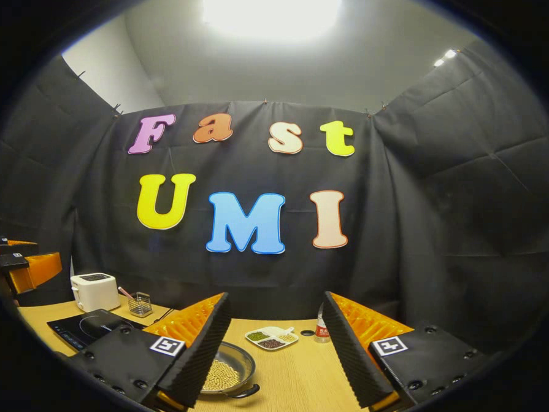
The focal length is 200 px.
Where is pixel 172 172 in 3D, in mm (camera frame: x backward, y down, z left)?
(-909, -198, 527)

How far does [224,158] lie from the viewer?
3.094 feet

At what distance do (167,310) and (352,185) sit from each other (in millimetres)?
1116

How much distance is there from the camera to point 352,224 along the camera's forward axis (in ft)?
2.907

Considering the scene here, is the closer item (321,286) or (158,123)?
(321,286)

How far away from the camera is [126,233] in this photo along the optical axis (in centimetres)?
80.7

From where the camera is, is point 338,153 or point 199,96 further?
point 199,96

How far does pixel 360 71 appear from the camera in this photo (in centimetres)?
155.9

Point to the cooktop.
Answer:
(87, 328)

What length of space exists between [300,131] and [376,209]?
621 millimetres

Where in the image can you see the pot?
[227, 371]

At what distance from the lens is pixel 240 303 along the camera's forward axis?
2.527 ft

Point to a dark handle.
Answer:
[245, 393]

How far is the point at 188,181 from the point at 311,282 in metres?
0.796

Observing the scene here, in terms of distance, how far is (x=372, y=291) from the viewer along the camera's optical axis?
0.735 m

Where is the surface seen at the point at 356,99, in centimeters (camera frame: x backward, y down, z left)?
(-195.7, -151.8, -100.0)

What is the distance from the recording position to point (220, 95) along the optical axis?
6.872ft

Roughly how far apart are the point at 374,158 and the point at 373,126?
0.302 metres

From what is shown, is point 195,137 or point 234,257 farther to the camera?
point 195,137

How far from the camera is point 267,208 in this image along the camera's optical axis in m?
0.883
